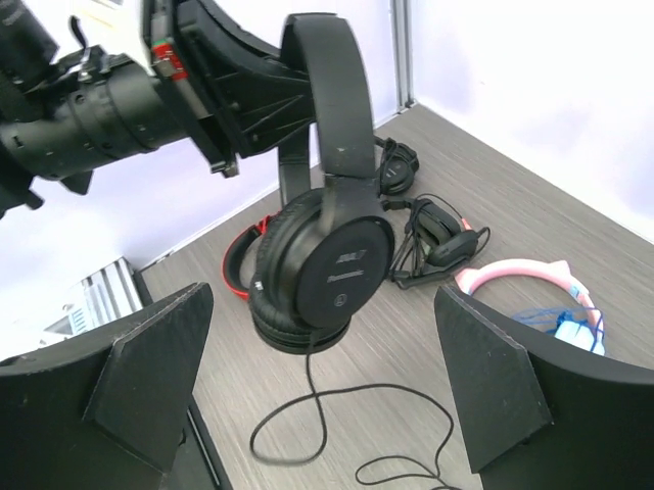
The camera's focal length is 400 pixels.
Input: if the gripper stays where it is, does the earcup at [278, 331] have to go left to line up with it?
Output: no
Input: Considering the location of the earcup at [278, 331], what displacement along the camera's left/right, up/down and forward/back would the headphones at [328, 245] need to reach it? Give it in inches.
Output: 1.1 in to the left, 2.0 in down, 2.4 in forward
